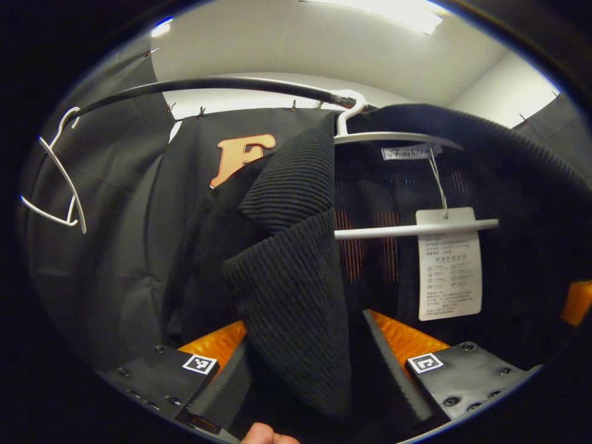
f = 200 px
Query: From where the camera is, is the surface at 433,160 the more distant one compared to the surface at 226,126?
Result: No.
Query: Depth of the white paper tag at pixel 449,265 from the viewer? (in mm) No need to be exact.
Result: It's about 111 millimetres away.
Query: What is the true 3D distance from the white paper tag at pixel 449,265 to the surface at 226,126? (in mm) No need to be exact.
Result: Straight line: 1229 millimetres.
